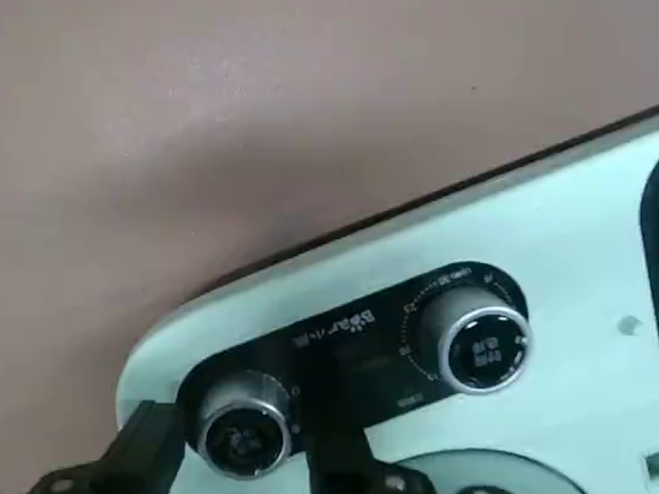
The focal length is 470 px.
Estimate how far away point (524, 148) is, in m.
0.207
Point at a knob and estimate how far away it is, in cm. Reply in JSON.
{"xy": [473, 334], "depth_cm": 14.8}
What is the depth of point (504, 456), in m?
0.185
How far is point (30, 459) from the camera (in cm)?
23.5
